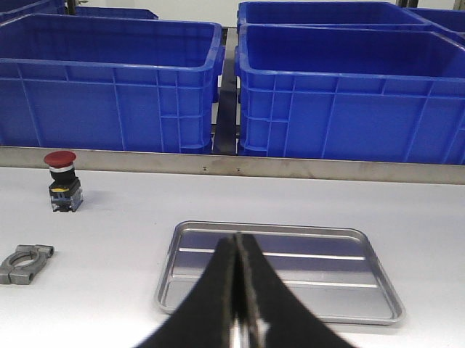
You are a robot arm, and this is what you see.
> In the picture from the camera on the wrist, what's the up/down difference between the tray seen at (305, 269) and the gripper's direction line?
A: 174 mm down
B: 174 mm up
A
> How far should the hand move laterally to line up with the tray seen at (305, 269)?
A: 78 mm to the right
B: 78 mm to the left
A
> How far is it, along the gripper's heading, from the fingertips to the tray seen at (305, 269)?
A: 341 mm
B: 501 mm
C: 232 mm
C
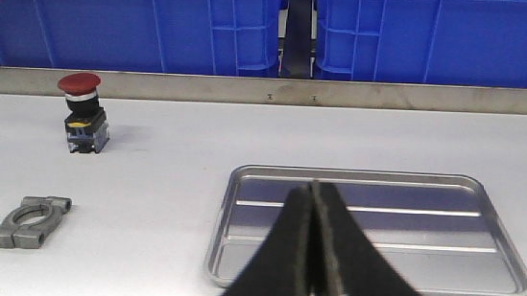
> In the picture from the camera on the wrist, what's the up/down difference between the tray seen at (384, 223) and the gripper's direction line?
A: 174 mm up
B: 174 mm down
B
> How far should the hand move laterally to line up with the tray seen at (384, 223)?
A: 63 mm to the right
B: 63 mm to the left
A
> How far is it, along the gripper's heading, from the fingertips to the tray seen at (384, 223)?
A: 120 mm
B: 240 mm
B
